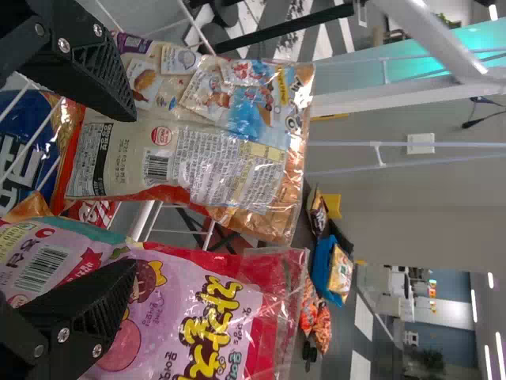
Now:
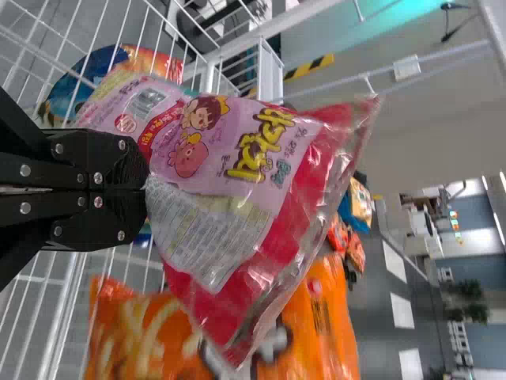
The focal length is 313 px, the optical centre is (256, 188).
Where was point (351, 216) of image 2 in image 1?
[326, 290]
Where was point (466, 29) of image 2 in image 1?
[489, 121]
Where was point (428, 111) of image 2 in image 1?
[433, 197]
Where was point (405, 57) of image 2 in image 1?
[422, 133]
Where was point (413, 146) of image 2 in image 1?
[410, 226]
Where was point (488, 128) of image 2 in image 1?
[490, 230]
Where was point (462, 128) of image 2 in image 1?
[464, 223]
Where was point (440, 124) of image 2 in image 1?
[442, 214]
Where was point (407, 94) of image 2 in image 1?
[415, 173]
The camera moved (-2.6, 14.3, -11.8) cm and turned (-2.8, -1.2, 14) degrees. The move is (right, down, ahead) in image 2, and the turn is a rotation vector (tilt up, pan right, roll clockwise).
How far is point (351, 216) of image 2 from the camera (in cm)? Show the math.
Match in image 1: (326, 290)
Lens distortion: small
Without the rotation = (326, 290) rotated by (2.8, 1.2, -14) degrees = (353, 254)
Disparity in y = 254 - 216 = 38 px
Pixels from centre = 254 - 188 = 66 px
Depth = (focal length * move down - pixels from centre * move ahead) / disparity = (313 * 14.3 - 66 * (-11.8)) / 38 = (4475.9 - (-778.8)) / 38 = 5254.7 / 38 = 138.3 cm
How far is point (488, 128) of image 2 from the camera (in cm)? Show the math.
Match in image 1: (490, 230)
Lens distortion: small
Without the rotation = (490, 230) rotated by (2.8, 1.2, -14) degrees = (502, 156)
Disparity in y = 156 - 128 = 28 px
Pixels from centre = 156 - 188 = -32 px
Depth = (focal length * move down - pixels from centre * move ahead) / disparity = (313 * 14.3 - (-32) * (-11.8)) / 28 = (4475.9 - 377.6) / 28 = 4098.3 / 28 = 146.4 cm
